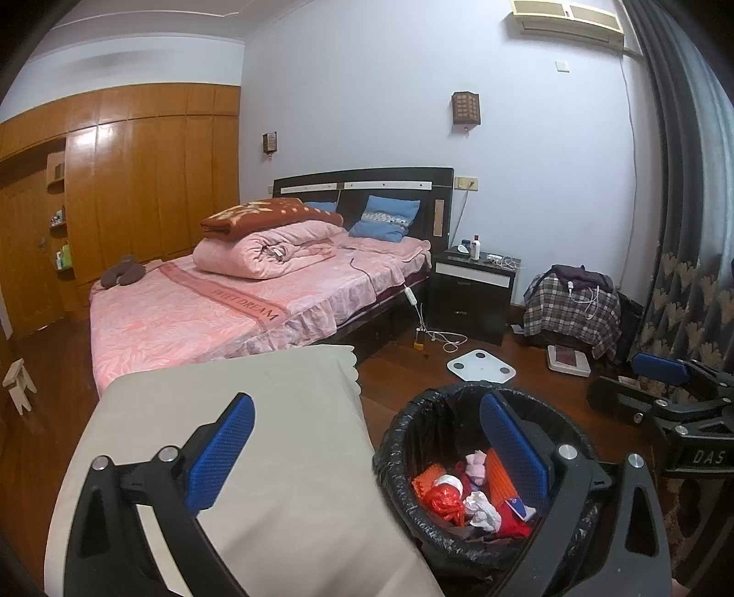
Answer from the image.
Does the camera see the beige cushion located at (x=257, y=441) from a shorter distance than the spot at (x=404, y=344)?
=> yes
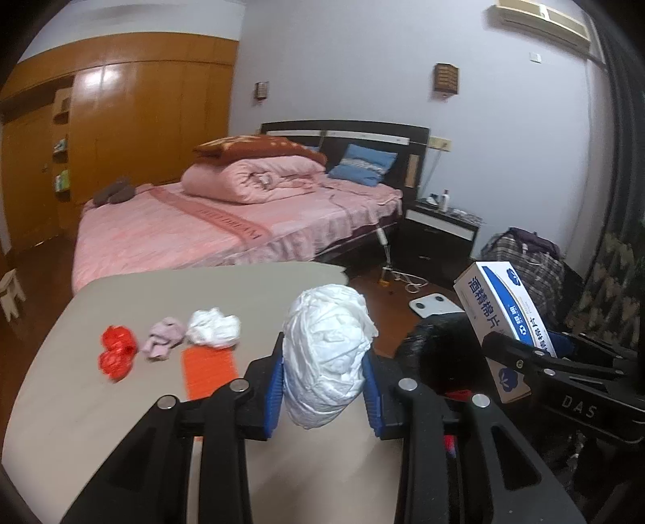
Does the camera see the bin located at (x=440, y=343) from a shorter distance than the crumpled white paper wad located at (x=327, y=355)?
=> no
